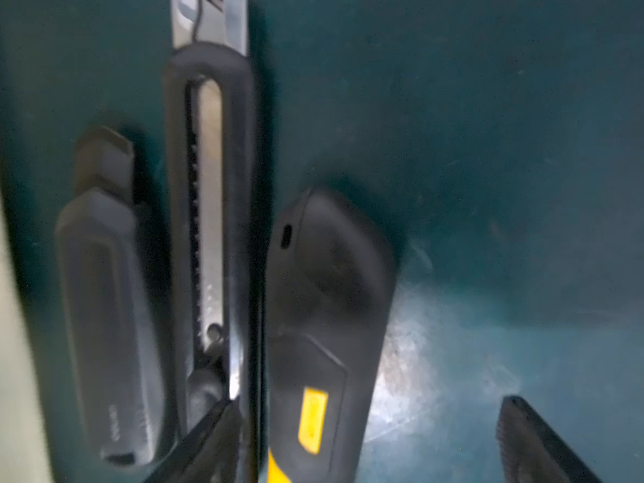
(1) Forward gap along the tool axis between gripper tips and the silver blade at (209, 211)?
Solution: about 34mm
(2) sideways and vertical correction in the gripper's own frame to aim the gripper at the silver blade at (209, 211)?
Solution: 44mm left, then 41mm up
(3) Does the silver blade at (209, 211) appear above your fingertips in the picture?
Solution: yes
